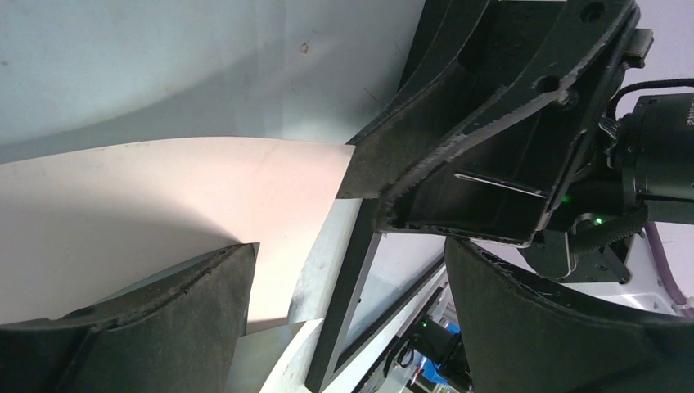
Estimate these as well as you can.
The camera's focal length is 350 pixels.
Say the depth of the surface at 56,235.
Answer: It's 8.7 centimeters away.
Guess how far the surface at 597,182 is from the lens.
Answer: That's 23.0 centimeters.
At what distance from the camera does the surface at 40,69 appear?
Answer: Close to 7.1 centimeters.
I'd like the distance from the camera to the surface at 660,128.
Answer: About 18.1 centimeters.
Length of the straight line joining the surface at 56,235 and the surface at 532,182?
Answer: Somewhere around 16.1 centimeters.
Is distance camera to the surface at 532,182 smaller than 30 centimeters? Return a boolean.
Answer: true
